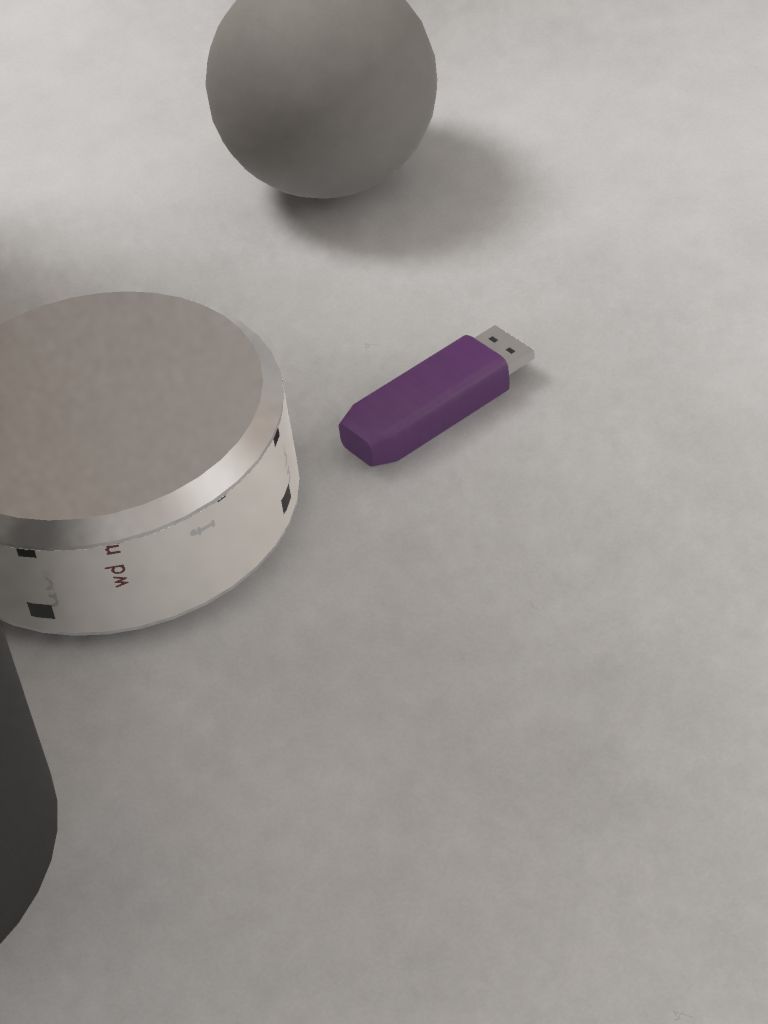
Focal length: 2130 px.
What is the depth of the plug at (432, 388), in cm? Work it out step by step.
Physical size ~ 1.7 cm
Opposite edges: (417, 364), (455, 423)
Size in pixels = sqrt((455 - 417)**2 + (423 - 364)**2) = 70 px
Depth = focal length * physical size / size in pixels = 2130 * 1.7 / 70 = 51.7 cm
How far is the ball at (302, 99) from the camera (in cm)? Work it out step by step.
Physical size ~ 5.9 cm
Opposite edges: (208, 99), (435, 99)
Size in pixels = 435 - 208 = 227 px
Depth = focal length * physical size / size in pixels = 2130 * 5.9 / 227 = 55.4 cm
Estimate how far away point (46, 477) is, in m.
0.46
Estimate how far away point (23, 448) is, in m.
0.46
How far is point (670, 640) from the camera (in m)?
0.45
